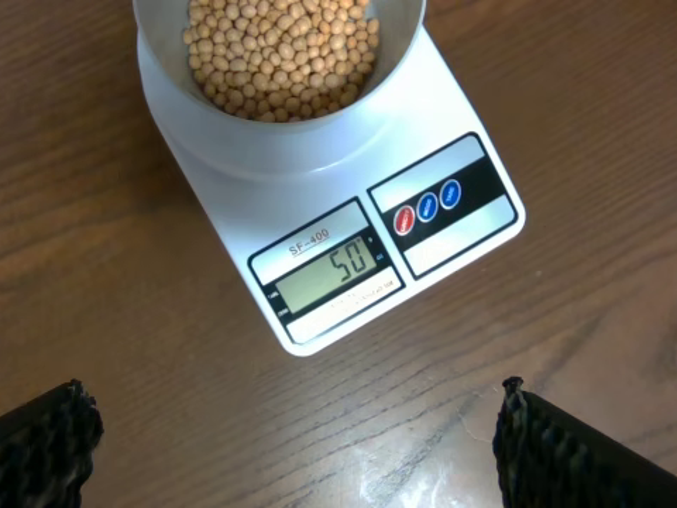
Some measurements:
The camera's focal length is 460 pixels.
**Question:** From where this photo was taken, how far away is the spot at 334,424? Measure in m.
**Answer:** 0.257 metres.

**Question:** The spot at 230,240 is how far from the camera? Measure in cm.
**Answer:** 23.6 centimetres.

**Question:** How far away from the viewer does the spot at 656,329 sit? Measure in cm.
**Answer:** 27.8 centimetres.

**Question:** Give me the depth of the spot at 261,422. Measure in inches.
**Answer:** 10.0 inches.

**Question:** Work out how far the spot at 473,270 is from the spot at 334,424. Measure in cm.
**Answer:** 11.7 centimetres.

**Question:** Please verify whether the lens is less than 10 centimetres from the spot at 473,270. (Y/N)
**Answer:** N.

